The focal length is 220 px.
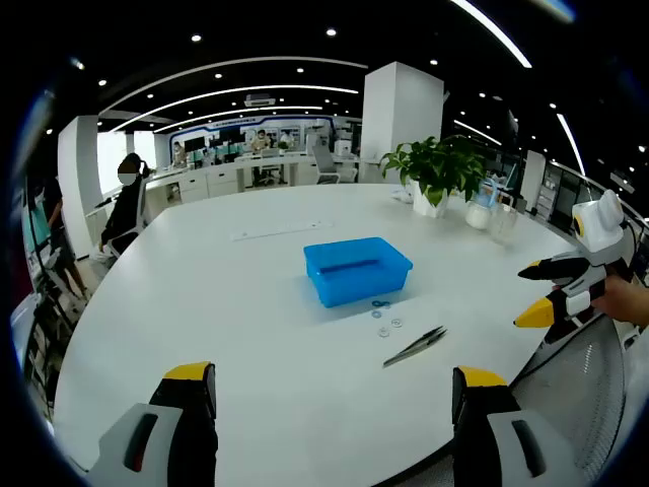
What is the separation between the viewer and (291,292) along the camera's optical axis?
366 millimetres

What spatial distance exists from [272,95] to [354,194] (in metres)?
4.893

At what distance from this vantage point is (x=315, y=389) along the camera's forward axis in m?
0.219

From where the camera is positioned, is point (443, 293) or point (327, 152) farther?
point (327, 152)

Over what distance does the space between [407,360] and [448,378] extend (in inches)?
2.57

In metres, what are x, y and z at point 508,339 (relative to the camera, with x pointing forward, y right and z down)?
(0.264, 0.301, 0.134)

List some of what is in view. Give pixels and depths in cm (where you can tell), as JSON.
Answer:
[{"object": "glass jar", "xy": [476, 215]}, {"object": "white table", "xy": [386, 321], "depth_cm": 31.7}]

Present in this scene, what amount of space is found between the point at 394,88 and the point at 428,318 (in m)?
3.106

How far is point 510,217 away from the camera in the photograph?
1.741ft

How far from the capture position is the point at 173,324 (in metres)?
0.274

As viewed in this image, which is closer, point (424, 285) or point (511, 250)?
point (424, 285)

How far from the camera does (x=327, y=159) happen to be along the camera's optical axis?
8.028 ft

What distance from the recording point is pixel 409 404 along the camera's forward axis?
19.9 cm

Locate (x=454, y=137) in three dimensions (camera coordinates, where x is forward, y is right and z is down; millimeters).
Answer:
(573, 419, -437)

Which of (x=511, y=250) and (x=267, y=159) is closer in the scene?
(x=511, y=250)

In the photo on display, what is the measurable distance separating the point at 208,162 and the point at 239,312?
17.022 ft

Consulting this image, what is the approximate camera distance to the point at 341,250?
0.419 meters

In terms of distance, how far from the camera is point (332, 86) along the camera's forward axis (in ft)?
11.536
